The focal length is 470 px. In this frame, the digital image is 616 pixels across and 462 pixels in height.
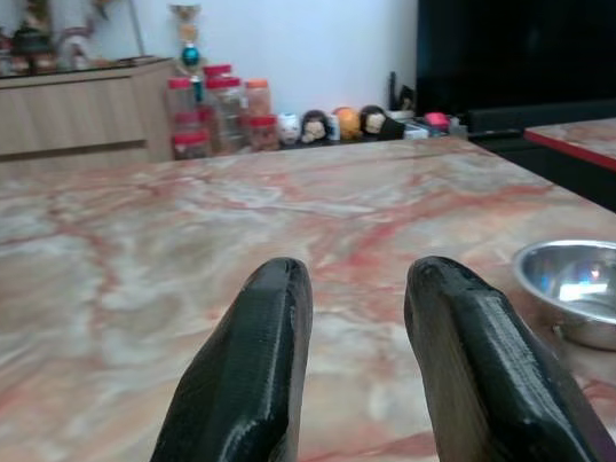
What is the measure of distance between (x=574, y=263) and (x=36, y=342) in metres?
0.438

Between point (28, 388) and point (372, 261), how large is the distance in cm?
30.1

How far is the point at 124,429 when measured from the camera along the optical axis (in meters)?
0.283

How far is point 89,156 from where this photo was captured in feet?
3.776

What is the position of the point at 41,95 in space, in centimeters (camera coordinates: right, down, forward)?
(-61.0, -31.0, 108.1)

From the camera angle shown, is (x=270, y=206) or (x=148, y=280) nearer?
(x=148, y=280)

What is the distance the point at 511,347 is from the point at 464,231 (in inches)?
18.19

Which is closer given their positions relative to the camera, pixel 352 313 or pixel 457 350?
pixel 457 350

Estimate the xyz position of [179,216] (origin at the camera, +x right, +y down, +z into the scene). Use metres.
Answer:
(-0.173, -0.020, 0.628)

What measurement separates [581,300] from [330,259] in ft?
0.742

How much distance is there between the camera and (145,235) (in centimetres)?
57.3

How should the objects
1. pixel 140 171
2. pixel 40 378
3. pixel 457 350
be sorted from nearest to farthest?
pixel 457 350
pixel 40 378
pixel 140 171

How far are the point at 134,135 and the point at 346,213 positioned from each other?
0.767 meters

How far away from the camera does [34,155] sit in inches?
44.75

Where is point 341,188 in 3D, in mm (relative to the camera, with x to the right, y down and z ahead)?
(51, -62, 680)

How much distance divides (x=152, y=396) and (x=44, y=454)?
66mm

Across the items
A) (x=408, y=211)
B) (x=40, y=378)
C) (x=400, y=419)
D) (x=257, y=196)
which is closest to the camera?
(x=400, y=419)

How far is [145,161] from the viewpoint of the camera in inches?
46.13

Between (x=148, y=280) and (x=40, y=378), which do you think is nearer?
(x=40, y=378)

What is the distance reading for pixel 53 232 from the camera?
61.6 centimetres

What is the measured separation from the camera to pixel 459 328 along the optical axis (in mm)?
70

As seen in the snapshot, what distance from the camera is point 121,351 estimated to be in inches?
14.04

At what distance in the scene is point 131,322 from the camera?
392 mm
